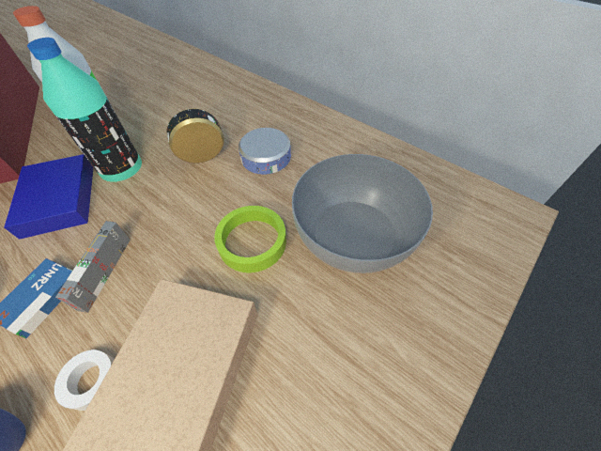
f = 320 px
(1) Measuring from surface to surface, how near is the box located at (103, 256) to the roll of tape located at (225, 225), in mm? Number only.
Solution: 127
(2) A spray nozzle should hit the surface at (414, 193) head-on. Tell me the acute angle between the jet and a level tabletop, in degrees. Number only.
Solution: 8
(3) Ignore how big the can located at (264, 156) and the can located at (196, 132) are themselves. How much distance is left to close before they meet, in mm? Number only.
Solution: 25
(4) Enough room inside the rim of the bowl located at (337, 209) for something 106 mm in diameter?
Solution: Yes.
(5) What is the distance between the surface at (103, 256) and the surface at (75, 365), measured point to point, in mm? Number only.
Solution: 128
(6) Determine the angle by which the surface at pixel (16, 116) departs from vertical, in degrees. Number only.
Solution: 0
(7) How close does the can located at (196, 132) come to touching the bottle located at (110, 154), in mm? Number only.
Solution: 59
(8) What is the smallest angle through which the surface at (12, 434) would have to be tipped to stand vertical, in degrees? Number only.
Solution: 10
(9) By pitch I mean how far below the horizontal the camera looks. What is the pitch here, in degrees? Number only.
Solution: 54
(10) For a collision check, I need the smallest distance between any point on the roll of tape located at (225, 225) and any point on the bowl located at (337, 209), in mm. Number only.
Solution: 20
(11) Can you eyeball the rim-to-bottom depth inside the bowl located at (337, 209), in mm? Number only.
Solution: 67
